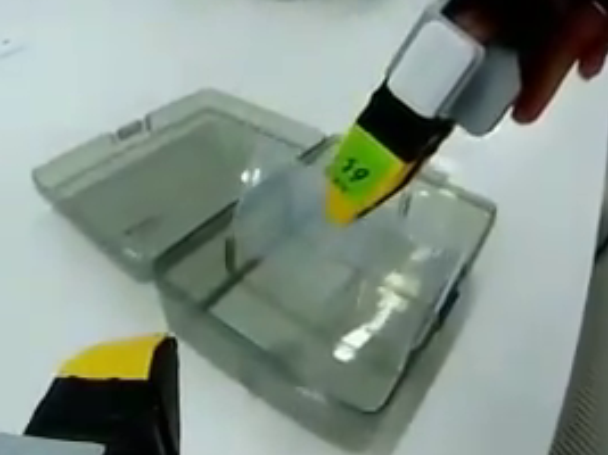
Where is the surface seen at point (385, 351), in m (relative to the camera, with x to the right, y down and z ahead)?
(0.040, 0.065, 0.240)

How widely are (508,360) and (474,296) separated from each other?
48mm

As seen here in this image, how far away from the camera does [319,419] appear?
0.210 meters

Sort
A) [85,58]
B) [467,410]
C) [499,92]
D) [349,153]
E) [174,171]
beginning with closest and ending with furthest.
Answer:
[499,92] → [349,153] → [467,410] → [174,171] → [85,58]

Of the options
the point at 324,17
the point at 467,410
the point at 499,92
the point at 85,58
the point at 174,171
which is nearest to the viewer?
the point at 499,92

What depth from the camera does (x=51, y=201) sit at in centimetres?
24.8

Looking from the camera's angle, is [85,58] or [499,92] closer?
[499,92]

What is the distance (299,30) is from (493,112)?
45.4 centimetres

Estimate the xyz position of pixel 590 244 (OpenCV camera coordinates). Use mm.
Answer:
(212, 21, 316)

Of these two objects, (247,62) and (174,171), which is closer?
(174,171)

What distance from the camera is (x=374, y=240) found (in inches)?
11.85

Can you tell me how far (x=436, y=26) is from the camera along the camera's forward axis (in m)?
0.141

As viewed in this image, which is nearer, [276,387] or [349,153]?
[349,153]

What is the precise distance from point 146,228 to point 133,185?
0.043 m

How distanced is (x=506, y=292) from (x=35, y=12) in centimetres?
61.4

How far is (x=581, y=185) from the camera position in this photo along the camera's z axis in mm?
376

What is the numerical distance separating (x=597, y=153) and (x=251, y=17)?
450mm

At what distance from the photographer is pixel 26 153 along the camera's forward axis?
315 millimetres

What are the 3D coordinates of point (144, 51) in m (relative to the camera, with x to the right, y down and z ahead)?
(-0.174, -0.174, 0.462)

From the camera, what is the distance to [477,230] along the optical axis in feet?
0.873

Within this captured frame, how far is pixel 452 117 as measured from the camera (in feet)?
0.538

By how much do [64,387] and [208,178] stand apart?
21.9 cm

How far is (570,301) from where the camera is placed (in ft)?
0.897
